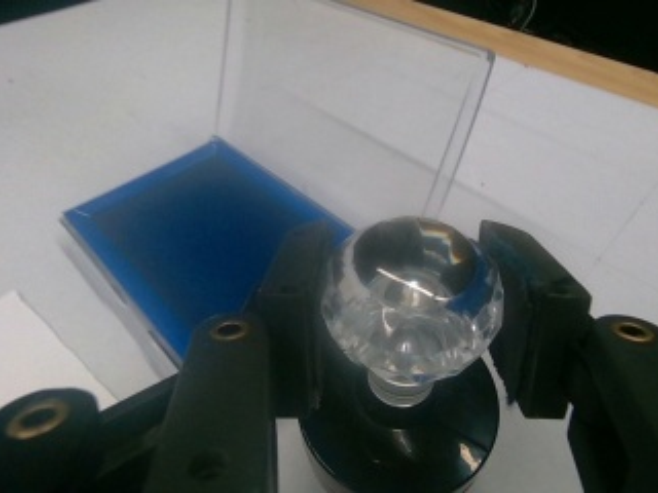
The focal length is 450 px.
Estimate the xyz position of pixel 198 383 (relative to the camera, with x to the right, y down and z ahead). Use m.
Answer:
(-0.017, 0.018, 0.062)

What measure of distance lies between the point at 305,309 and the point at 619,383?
4.8 centimetres

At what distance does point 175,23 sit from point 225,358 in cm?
42.2

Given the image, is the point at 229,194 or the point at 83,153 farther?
the point at 83,153

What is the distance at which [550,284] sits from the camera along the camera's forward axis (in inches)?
2.89

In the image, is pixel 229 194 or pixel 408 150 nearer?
pixel 229 194

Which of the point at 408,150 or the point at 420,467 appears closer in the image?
the point at 420,467

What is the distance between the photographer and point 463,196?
224 mm

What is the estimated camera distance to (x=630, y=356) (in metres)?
0.060

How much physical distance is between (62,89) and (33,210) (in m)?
0.136

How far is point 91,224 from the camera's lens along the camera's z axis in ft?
0.679

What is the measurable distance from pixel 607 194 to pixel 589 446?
0.194 m

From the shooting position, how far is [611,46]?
1.442 meters

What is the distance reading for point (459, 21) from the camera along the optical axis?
0.428 meters

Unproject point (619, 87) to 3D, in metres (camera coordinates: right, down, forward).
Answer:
(0.223, -0.123, 0.323)

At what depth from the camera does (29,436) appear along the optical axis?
2.25 inches

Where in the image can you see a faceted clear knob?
(410, 294)

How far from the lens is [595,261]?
0.188 meters
